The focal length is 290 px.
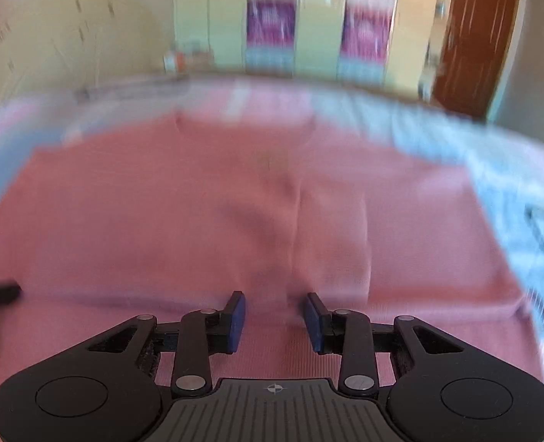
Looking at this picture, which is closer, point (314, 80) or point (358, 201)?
point (358, 201)

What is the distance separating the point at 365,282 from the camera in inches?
7.09

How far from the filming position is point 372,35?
73.52 inches

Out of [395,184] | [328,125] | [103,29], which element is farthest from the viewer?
[103,29]

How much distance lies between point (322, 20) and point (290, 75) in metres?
0.563

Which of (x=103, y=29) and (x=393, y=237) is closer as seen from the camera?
(x=393, y=237)

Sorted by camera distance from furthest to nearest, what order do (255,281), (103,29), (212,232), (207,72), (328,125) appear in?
(207,72)
(103,29)
(328,125)
(212,232)
(255,281)

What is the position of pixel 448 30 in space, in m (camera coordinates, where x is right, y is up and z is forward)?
(1.696, 1.878, 1.934)

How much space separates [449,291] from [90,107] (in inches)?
24.67

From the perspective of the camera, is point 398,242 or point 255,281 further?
point 398,242

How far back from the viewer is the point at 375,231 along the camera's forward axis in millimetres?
229

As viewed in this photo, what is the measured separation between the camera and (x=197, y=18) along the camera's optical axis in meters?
1.898

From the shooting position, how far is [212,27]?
6.429 feet

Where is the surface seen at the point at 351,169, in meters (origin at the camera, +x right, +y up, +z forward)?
(0.082, 0.054, 0.290)

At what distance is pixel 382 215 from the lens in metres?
0.242

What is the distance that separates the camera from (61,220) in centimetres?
22.2

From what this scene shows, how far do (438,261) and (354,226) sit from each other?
7.9cm

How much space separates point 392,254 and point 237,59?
2413mm

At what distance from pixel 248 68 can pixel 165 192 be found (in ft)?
7.620

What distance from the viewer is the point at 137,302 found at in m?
0.170

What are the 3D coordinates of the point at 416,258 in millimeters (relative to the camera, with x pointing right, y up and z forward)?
(116, -30, 210)

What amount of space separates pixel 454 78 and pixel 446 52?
0.301 metres

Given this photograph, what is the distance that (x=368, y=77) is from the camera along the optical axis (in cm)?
211.7
